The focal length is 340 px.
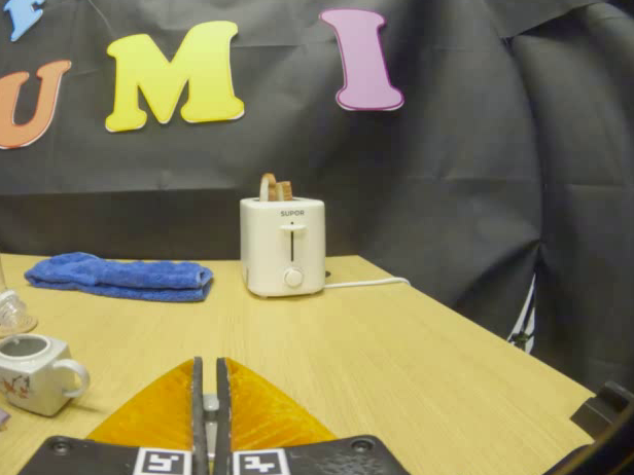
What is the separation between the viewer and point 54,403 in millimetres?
154

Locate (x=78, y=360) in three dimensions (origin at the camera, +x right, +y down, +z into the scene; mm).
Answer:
(-227, 151, 246)

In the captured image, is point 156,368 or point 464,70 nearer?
point 156,368

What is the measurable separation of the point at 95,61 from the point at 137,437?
98.1cm

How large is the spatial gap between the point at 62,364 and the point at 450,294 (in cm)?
79.6

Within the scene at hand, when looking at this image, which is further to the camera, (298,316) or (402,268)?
(402,268)

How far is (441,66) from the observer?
26.68 inches

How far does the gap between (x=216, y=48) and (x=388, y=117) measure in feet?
1.481

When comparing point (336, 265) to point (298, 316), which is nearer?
point (298, 316)

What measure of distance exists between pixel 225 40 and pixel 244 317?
716 mm

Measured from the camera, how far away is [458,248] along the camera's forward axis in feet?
2.475

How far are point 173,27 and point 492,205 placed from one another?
95.6 cm

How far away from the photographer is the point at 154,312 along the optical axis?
1.346 feet

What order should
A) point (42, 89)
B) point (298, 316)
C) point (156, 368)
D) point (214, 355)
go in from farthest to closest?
point (42, 89), point (298, 316), point (214, 355), point (156, 368)

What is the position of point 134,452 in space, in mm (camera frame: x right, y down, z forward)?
(-40, 66, 58)

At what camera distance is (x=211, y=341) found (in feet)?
1.124

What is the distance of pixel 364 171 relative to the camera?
0.728 metres

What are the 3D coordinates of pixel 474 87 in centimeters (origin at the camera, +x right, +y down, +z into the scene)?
(43.8, -40.0, 68.6)

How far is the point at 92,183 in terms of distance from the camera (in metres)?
0.649

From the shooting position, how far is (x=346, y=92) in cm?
66.7

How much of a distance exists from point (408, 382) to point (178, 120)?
73.0 centimetres

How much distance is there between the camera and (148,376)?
249mm

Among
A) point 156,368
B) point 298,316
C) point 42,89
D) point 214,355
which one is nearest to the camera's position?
point 156,368
